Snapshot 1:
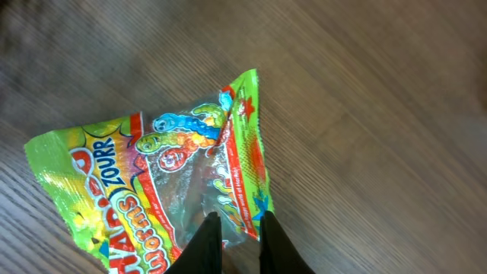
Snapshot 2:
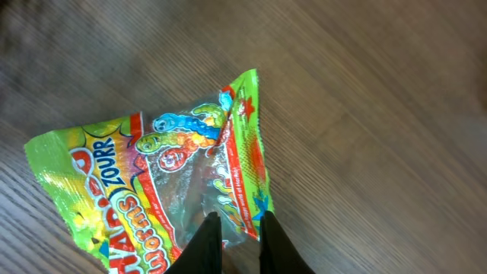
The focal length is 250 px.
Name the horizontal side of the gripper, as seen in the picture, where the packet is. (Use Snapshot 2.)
left

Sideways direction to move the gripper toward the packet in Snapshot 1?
left

